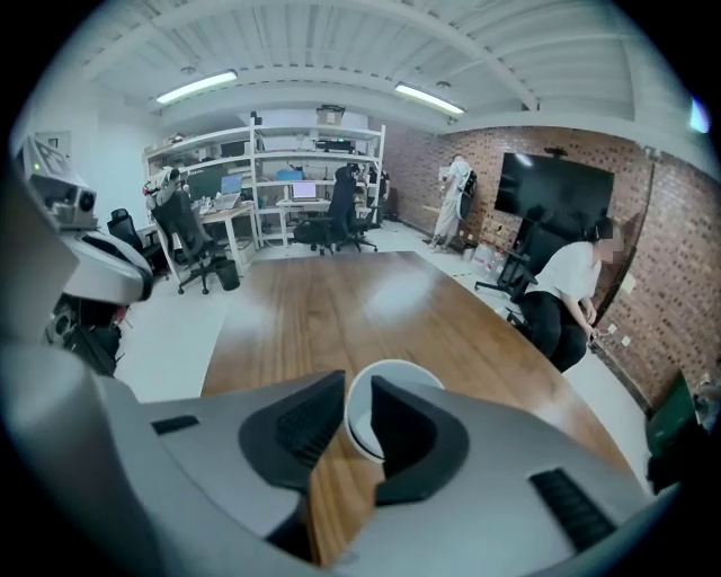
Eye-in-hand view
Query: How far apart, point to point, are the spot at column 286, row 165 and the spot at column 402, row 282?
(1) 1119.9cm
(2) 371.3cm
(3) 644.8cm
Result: (2)
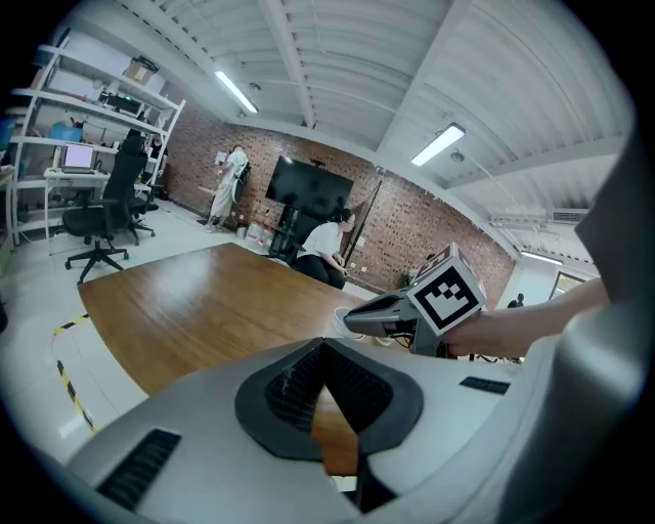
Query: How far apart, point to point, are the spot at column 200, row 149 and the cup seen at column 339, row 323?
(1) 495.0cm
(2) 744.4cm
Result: (1)
